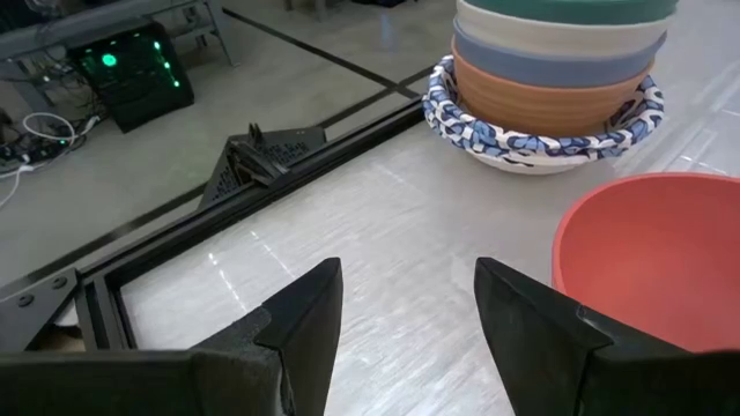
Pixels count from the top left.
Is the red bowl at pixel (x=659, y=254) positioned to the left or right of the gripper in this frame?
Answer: Confirmed: right.
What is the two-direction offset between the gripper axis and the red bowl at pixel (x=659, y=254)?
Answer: The gripper should go 164 millimetres right and 49 millimetres down.
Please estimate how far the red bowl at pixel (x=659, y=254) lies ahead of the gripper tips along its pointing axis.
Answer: Around 107 millimetres to go.
